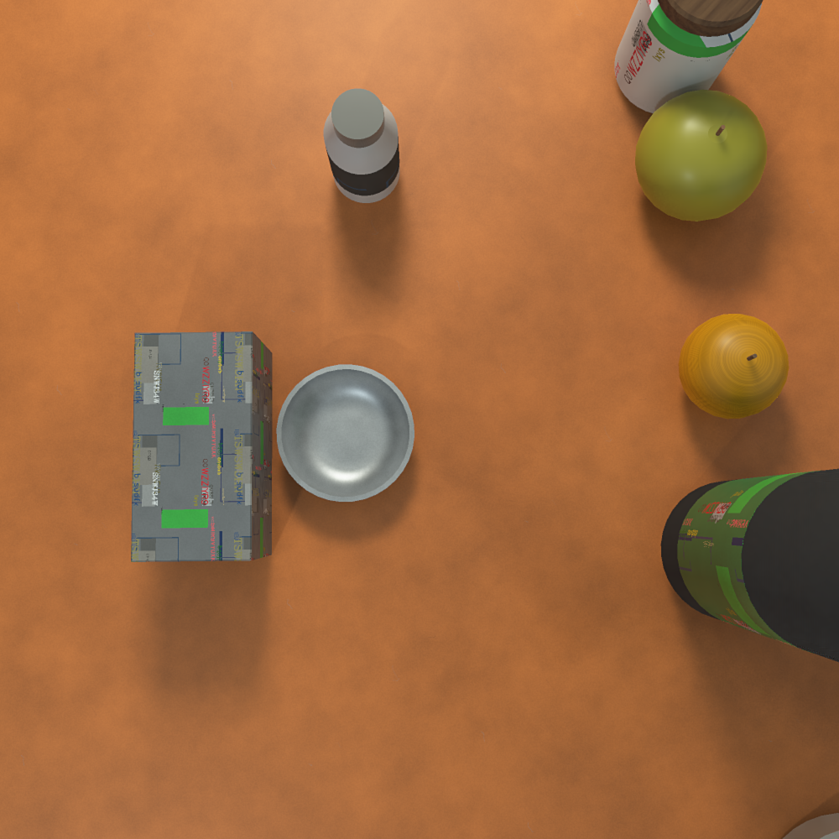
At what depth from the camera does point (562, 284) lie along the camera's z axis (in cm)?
63.3

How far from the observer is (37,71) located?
0.647 m

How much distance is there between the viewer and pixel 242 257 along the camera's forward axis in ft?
2.084

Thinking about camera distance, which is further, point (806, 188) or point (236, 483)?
point (806, 188)

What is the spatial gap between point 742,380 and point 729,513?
10.3 centimetres

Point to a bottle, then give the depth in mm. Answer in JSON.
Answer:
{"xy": [362, 146], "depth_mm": 560}

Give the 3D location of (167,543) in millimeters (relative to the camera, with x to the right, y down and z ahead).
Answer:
(-141, 69, 541)

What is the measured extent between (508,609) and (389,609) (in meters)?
0.075

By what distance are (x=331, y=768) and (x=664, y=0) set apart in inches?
19.34

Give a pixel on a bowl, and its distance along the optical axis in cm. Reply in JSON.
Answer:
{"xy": [345, 433], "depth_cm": 62.0}

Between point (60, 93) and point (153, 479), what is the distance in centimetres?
28.5

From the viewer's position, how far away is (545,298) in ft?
2.075

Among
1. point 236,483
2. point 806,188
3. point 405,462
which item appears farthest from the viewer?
point 806,188

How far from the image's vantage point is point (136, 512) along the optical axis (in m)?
0.543

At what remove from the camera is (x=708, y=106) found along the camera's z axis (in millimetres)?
573

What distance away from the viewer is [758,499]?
473 mm

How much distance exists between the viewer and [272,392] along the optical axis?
627mm

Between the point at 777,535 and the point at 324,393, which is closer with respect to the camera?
the point at 777,535

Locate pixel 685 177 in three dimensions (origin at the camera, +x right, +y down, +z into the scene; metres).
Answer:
(0.158, -0.144, 0.576)
